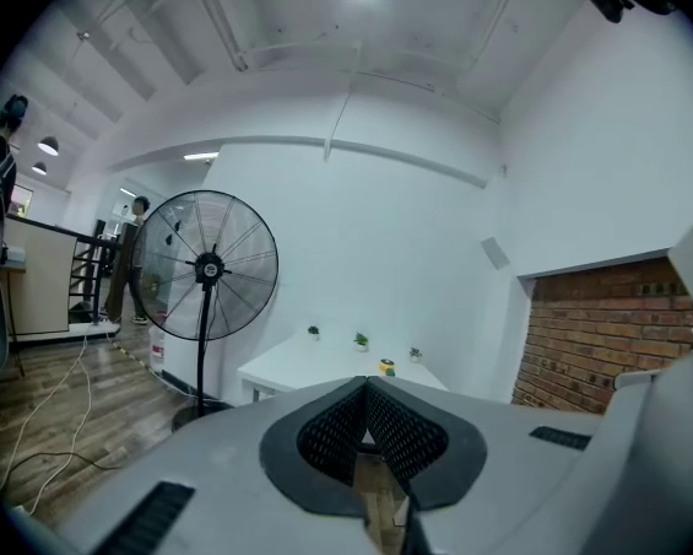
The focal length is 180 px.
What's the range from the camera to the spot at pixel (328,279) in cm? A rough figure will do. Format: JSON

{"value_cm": 109}

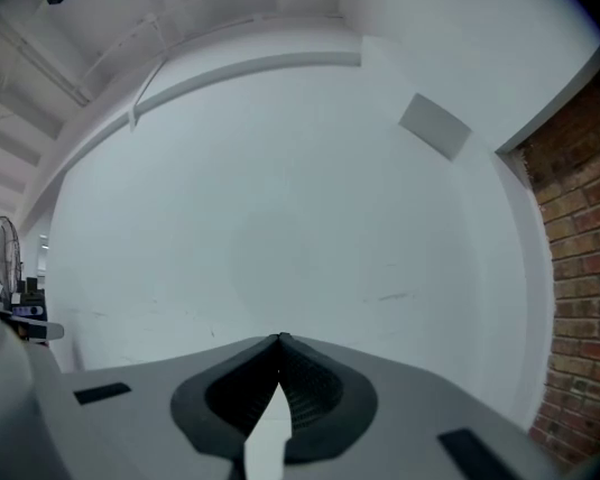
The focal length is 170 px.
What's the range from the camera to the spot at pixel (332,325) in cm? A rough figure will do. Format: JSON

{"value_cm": 36}

